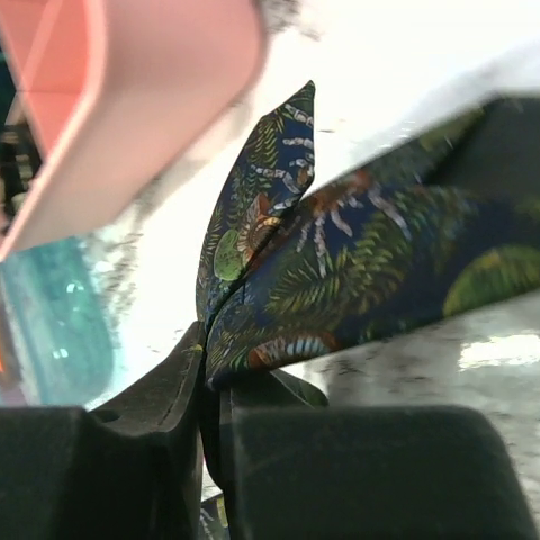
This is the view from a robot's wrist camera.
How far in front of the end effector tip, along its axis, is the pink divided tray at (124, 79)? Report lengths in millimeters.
Around 64 millimeters forward.

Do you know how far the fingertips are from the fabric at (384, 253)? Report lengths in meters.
Something like 0.072 meters.

